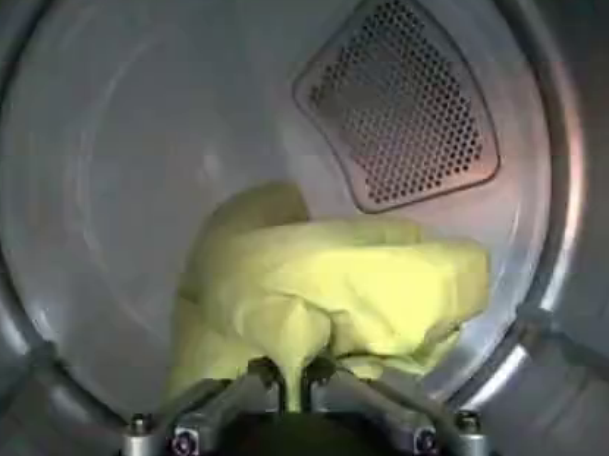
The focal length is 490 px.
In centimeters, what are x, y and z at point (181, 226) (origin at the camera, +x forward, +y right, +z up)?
(55.5, -14.5, 0.2)

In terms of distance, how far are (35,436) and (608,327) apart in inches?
21.87

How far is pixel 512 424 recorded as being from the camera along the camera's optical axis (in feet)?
1.647

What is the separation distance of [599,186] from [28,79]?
602 millimetres

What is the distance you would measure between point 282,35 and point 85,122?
240 mm

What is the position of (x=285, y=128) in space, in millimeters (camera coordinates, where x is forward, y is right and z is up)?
(548, -23, 113)

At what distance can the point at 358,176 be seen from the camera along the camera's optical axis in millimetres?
557

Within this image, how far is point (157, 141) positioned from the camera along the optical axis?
540 mm

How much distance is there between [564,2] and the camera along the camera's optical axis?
0.478 m

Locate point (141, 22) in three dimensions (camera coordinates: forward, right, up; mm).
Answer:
(508, -178, 224)

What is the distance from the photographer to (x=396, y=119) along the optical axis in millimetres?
549

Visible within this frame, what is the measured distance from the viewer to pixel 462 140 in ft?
1.809

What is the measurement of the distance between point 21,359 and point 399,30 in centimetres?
53.4

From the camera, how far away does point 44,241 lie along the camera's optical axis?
20.65 inches

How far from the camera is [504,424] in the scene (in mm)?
510

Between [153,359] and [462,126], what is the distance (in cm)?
44.0

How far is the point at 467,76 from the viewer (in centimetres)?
54.2

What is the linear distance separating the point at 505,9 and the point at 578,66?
94 mm
